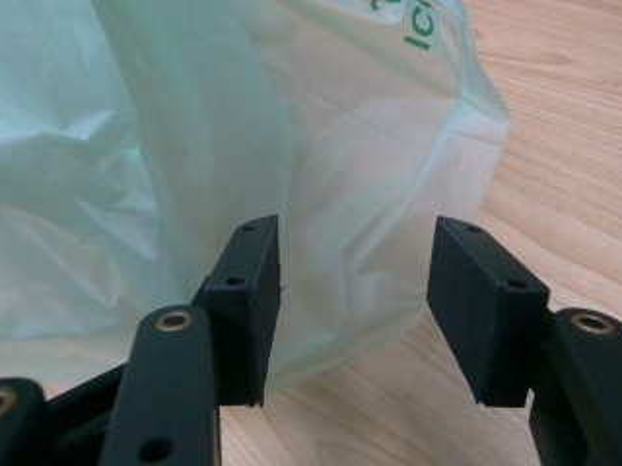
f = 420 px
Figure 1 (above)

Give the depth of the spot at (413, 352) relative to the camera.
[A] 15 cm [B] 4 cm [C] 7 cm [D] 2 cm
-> A
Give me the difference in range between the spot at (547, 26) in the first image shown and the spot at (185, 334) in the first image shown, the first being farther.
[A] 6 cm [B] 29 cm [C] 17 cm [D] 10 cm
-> C
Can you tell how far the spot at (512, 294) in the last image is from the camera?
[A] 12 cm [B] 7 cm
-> B
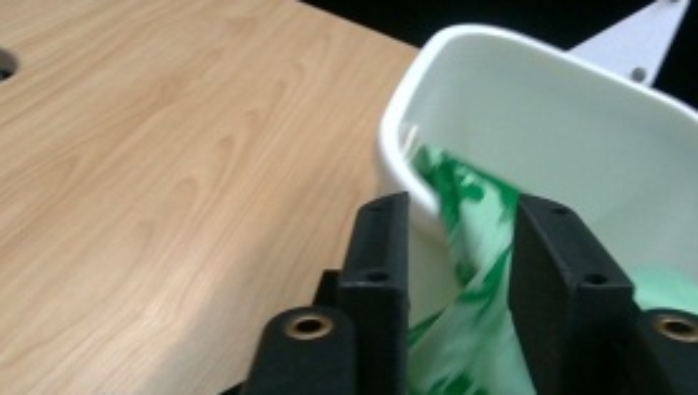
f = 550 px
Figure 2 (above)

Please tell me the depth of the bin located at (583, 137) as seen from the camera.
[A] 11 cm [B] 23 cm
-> B
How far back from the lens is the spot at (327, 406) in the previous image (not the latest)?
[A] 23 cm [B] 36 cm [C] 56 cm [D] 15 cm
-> D
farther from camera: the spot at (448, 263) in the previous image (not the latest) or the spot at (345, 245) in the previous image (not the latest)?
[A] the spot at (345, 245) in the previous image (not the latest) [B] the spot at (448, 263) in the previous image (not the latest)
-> A
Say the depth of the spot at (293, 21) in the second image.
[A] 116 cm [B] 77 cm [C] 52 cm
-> C
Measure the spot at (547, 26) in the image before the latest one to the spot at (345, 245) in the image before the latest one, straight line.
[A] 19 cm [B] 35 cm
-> A
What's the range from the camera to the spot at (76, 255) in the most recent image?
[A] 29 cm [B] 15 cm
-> A
